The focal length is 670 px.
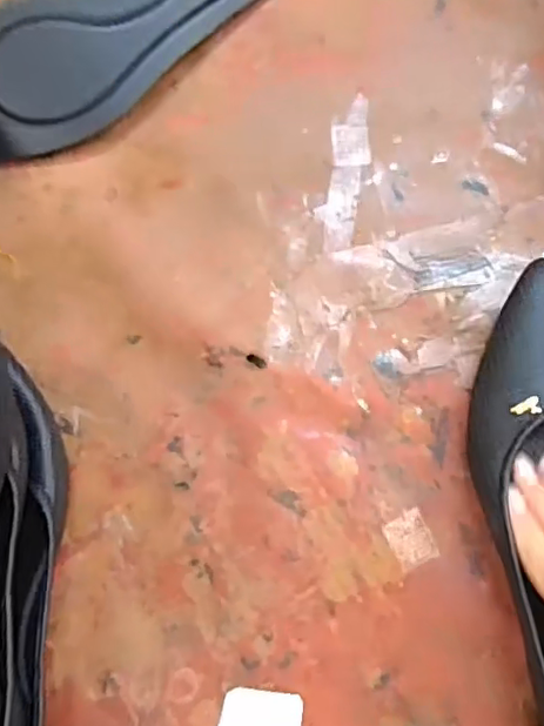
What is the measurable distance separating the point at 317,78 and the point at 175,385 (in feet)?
0.693

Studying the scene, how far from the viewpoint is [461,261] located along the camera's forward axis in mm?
382

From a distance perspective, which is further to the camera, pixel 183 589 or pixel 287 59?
pixel 287 59

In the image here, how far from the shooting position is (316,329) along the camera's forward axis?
1.245 feet

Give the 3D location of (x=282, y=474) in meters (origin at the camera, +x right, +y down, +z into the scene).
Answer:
(0.007, 0.059, 0.368)

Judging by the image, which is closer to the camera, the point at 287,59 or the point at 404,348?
the point at 404,348

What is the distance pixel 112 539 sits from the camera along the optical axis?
37.1 cm

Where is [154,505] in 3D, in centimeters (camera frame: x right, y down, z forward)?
(-6.1, 7.5, 37.3)

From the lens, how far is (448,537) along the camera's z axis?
1.154ft

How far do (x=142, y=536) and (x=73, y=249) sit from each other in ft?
0.552

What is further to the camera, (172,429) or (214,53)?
(214,53)

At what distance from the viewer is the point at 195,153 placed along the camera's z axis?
411 mm

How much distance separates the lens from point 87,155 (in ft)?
1.372

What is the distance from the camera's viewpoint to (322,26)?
41.9 centimetres

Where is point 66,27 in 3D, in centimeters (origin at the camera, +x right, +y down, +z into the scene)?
(-11.8, -19.7, 39.6)

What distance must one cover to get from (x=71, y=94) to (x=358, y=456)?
27.4 centimetres

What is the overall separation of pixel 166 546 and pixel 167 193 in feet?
0.670

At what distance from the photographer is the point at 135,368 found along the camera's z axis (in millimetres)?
388

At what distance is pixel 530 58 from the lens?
0.405 m

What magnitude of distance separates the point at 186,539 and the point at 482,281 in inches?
8.65

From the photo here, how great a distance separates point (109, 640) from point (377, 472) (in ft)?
0.531
